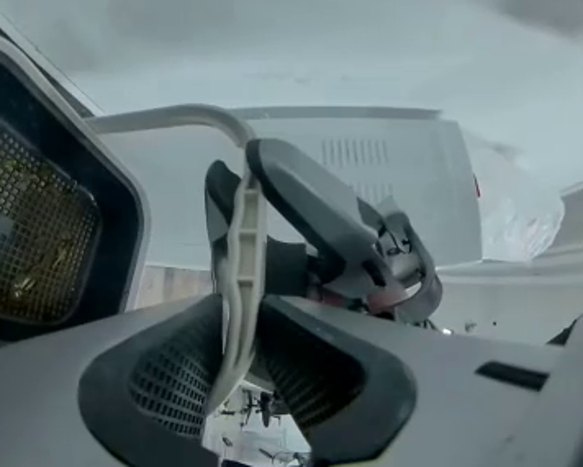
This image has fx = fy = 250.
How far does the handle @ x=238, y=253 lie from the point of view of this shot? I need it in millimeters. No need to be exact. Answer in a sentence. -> It's 109 mm away.
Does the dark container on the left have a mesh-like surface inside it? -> Yes, it does.
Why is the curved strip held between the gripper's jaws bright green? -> It isn't green; the strip between the jaws is beige or off-white.
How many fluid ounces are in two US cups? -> 16 fluid ounces
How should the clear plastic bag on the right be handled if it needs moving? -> Pinch it gently so it doesn't tear.
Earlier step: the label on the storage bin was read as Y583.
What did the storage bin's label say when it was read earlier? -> Y583
